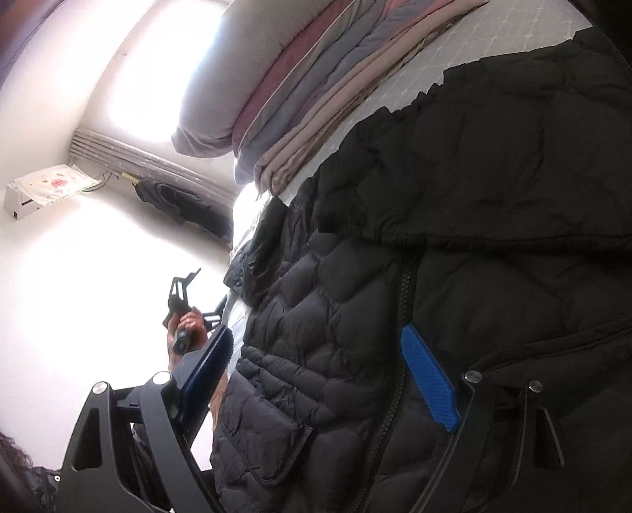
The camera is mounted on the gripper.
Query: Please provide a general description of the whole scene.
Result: A black puffer jacket is spread out in front of an open gripper, with a stack of folded, soft-looking textiles in grey, maroon and pink tones behind it. The view is tilted, showing pale walls and a bright window on the left. A person's hand holding another black gripper is also visible on the left.
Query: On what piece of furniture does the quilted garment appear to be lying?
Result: The quilted garment appears to be lying on a bed.
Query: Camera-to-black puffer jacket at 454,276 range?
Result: 150 mm
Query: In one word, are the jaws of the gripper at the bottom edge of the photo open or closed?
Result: Open
